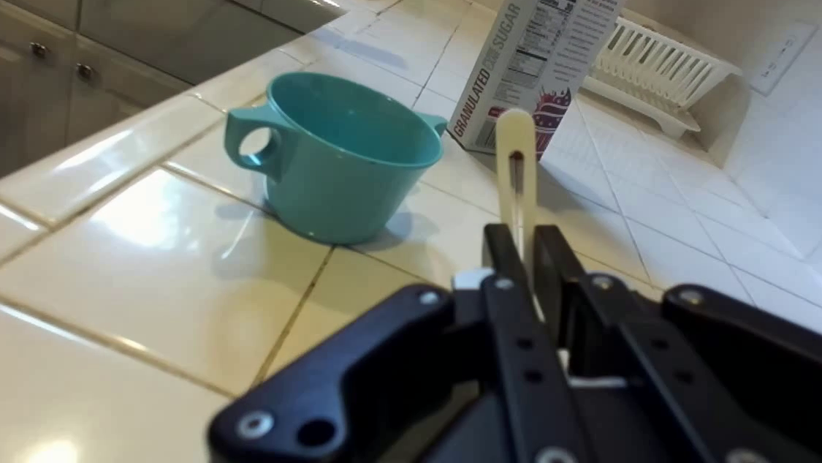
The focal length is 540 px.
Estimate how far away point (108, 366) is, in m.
0.181
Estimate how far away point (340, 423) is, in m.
0.086
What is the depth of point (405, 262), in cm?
30.0
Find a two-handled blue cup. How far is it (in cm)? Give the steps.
Location: (343, 176)
Opposite edges: (227, 117), (408, 191)
Size in the image = √((408 - 227)² + (191 - 117)²) = 196 px
Physical size ≈ 9.2 cm
Depth = focal length · physical size / size in the image = 540 · 9.2 / 196 = 25.3 cm
